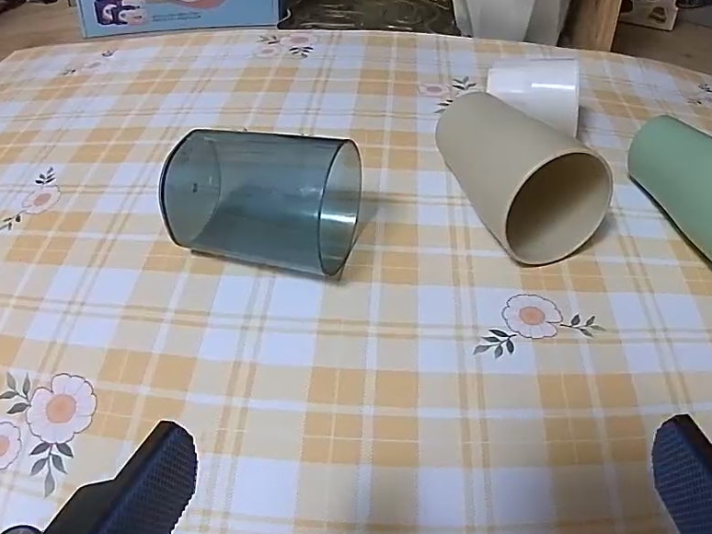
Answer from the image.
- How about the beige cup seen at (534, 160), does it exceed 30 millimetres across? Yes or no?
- Yes
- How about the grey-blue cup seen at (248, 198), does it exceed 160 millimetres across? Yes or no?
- No
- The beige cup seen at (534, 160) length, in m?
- It's about 0.117 metres long.
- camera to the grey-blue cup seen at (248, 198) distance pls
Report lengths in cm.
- Depth: 26.0 centimetres.
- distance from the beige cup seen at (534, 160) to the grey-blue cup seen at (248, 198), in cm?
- About 14.0 centimetres, straight-line.
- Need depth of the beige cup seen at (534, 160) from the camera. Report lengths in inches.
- 10.8 inches or so.
